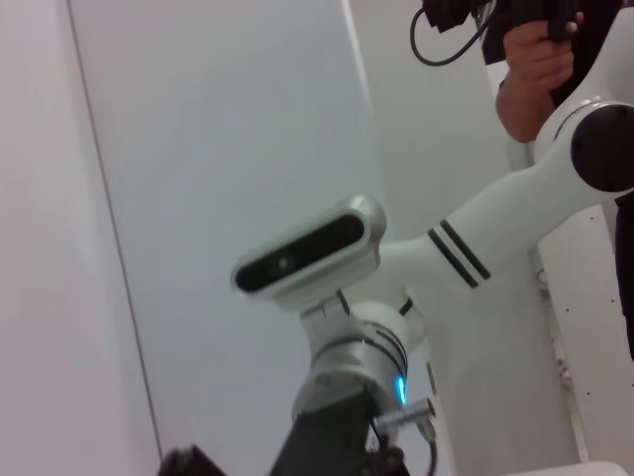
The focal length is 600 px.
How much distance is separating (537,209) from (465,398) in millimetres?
1488

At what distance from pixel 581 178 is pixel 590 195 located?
0.016 m

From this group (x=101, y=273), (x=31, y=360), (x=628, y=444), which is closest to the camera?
(x=31, y=360)

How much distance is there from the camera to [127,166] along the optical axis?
0.858 m

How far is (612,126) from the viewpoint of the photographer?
0.470 metres

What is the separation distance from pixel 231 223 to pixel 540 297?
4.437 feet

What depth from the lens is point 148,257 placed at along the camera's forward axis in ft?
2.767

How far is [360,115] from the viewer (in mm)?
819

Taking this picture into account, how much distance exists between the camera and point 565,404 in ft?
6.098

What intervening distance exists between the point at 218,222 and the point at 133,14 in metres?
0.329

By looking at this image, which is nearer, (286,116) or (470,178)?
(286,116)

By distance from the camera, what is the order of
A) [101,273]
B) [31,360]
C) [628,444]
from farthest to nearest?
1. [628,444]
2. [101,273]
3. [31,360]

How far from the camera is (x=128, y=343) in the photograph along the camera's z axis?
80.8 centimetres

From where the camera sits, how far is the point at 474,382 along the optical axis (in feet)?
6.153

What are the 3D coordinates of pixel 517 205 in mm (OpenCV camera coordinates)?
(174, -29, 510)

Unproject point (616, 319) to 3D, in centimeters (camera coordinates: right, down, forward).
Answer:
(87.6, 22.6, 174.3)

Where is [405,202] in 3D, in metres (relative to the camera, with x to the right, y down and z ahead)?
(0.309, -0.123, 1.951)

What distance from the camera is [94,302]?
0.749m

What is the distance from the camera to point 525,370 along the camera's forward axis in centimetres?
187.6

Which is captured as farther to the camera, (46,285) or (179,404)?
(179,404)

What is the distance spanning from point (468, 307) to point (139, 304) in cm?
129.5

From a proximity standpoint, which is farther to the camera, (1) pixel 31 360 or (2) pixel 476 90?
(2) pixel 476 90

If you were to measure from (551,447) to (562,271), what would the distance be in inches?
21.12
